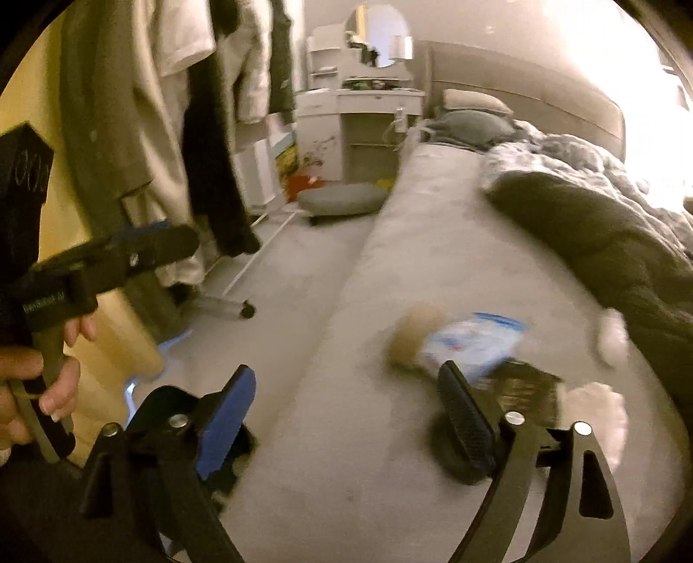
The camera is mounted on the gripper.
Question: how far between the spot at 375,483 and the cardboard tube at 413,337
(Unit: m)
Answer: approx. 0.095m

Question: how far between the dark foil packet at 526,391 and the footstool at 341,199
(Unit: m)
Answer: approx. 1.256m

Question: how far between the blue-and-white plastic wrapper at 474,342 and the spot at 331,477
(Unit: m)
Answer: approx. 0.124m

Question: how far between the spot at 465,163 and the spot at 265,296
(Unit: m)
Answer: approx. 0.779m

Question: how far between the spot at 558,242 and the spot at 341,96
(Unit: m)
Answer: approx. 1.423m

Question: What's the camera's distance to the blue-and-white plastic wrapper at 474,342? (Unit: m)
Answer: approx. 0.159m

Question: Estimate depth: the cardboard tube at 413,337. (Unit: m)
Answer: approx. 0.166m

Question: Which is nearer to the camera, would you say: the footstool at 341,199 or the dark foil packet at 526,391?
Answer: the dark foil packet

